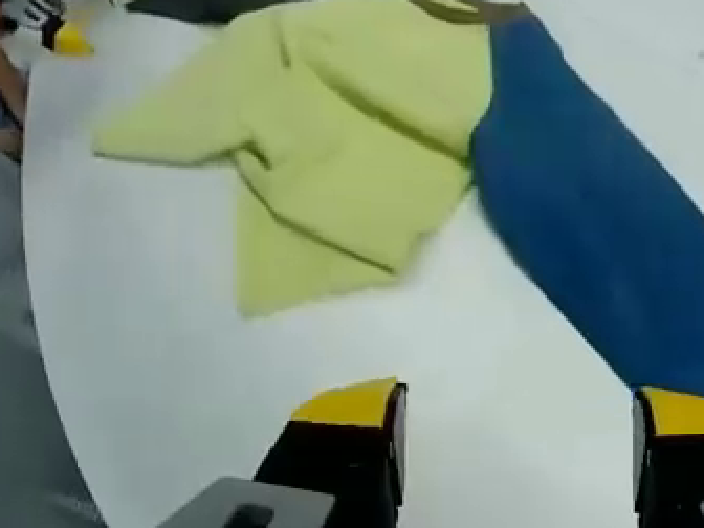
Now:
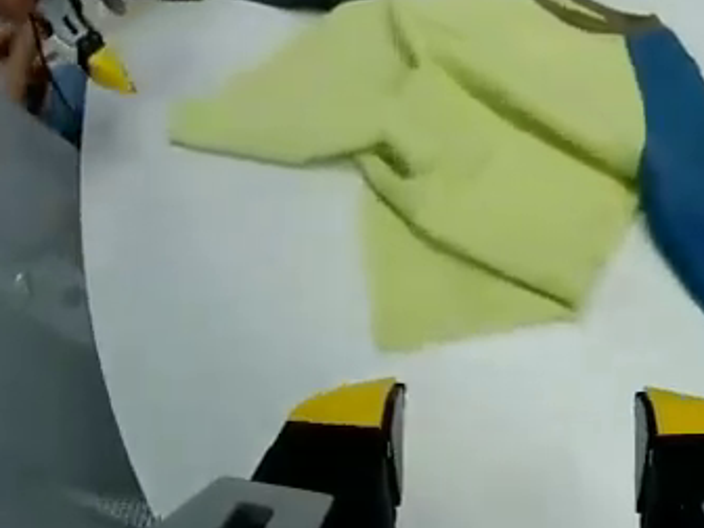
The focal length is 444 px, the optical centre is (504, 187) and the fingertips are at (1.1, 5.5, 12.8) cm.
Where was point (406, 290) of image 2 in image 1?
[264, 266]
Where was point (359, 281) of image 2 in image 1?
[229, 261]
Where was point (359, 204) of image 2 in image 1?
[235, 195]
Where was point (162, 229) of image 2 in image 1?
[86, 228]
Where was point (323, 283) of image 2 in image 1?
[203, 264]
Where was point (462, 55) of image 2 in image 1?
[329, 56]
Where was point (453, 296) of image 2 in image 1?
[301, 269]
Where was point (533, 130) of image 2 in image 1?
[384, 120]
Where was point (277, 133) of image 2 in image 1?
[176, 138]
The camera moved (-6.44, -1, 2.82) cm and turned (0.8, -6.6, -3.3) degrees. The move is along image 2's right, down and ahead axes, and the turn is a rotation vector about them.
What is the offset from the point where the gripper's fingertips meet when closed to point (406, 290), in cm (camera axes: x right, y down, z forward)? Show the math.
Match in image 1: (264, 266)
Lens distortion: too large to triangulate
Estimated depth ≈ 20.7 cm
Right of the camera ≈ -4.7 cm
Down from the camera ≈ 5.0 cm
From the fingertips = (right, down, depth) − fingertips = (-4.7, 5.0, 20.7) − (1.1, 5.5, 12.8) = (-5.8, -0.5, 7.9) cm
Would closing now pinch that exact spot? no
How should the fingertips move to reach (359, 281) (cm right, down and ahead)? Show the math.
Match in image 1: (229, 261)
Lens distortion: too large to triangulate
Estimated depth ≈ 20.9 cm
Right of the camera ≈ -7.2 cm
Down from the camera ≈ 4.7 cm
From the fingertips = (right, down, depth) − fingertips = (-7.2, 4.7, 20.9) − (1.1, 5.5, 12.8) = (-8.3, -0.8, 8.1) cm
Would closing now pinch that exact spot? no
